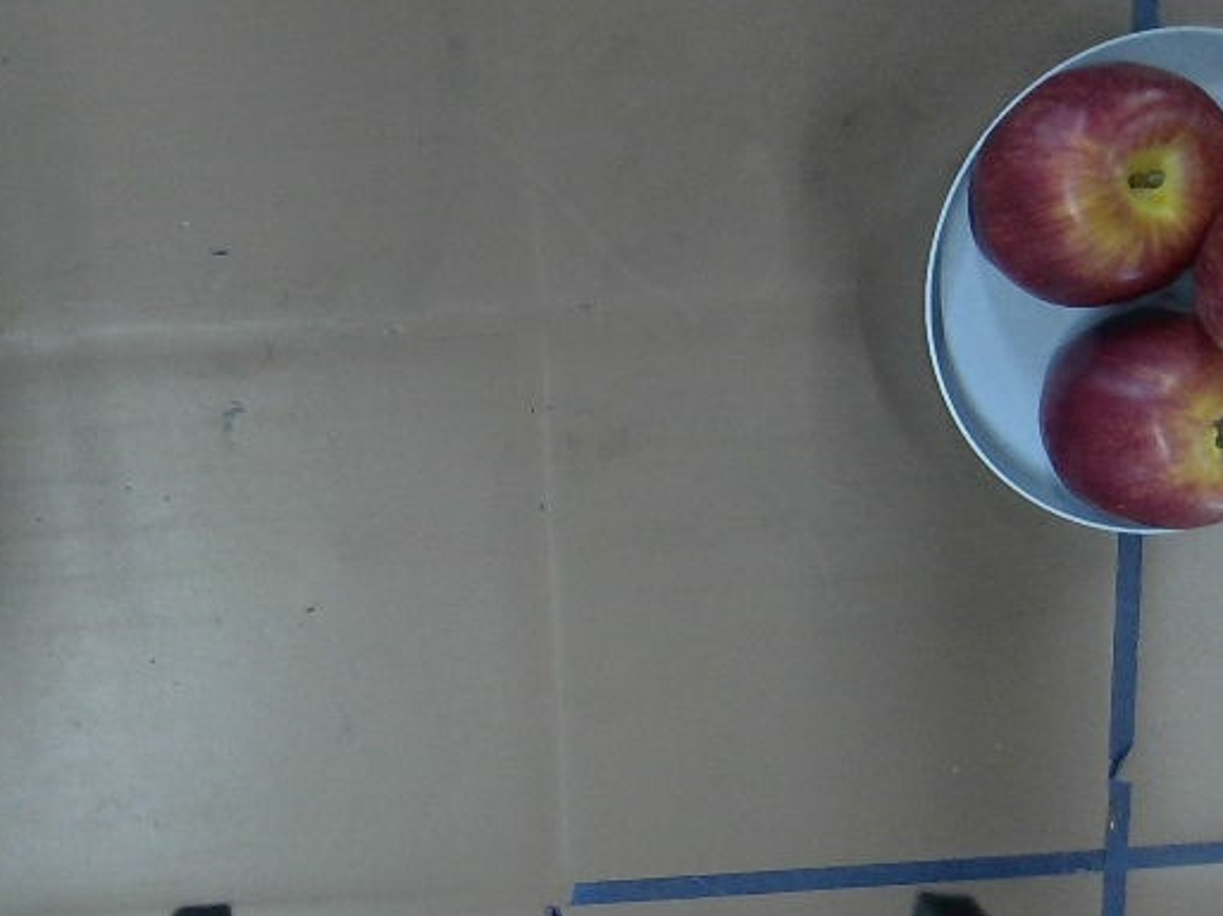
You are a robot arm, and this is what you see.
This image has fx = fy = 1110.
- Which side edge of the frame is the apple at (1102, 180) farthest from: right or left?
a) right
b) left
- b
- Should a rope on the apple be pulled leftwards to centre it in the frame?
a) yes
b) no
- a
